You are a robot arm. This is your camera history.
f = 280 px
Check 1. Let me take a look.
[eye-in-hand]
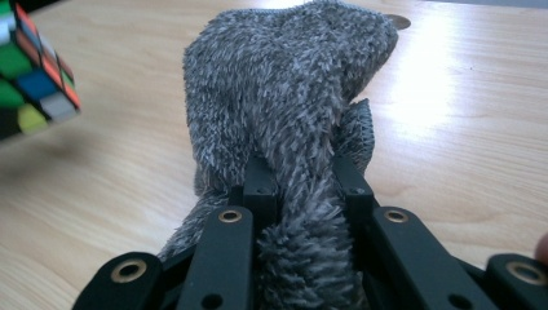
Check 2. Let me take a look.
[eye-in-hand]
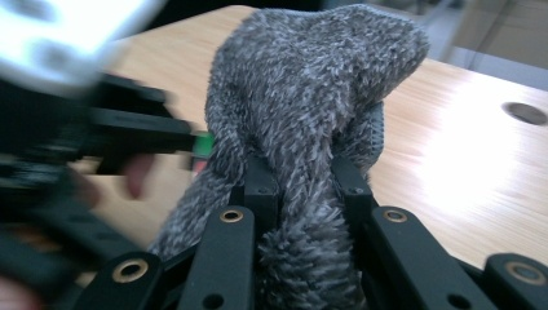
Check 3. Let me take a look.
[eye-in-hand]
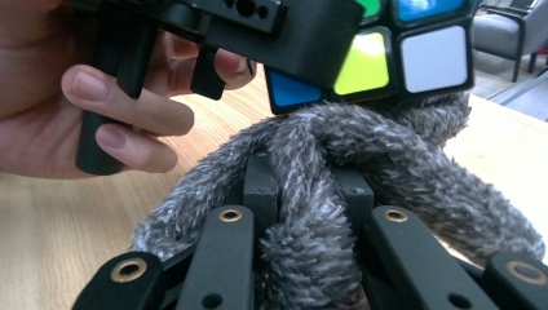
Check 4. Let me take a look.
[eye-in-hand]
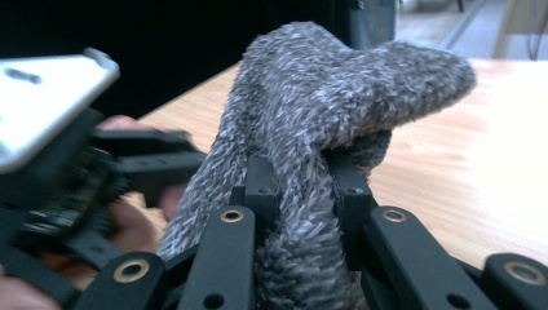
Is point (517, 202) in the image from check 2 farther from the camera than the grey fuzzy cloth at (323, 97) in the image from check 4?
Yes

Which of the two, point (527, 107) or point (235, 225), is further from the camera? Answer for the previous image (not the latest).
Point (527, 107)

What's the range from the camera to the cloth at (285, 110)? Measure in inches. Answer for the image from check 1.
3.4 inches

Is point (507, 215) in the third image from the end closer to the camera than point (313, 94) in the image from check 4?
No

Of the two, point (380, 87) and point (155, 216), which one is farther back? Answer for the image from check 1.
Point (380, 87)

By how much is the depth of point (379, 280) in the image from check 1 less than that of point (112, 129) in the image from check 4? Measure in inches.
3.8 inches

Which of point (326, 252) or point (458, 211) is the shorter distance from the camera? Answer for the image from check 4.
Point (326, 252)

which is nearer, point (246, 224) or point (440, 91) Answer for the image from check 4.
Point (246, 224)

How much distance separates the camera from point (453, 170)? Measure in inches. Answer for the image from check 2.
10.4 inches

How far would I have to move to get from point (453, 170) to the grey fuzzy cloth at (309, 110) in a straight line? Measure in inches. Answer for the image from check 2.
9.4 inches

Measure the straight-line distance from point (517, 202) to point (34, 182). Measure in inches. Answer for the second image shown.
12.7 inches

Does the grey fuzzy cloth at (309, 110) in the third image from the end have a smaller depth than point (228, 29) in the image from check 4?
Yes

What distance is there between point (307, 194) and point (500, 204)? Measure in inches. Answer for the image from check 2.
9.6 inches

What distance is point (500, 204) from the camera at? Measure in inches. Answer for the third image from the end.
9.3 inches

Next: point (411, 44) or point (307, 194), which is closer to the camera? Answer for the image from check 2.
Point (307, 194)

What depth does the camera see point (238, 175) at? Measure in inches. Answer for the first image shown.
3.8 inches

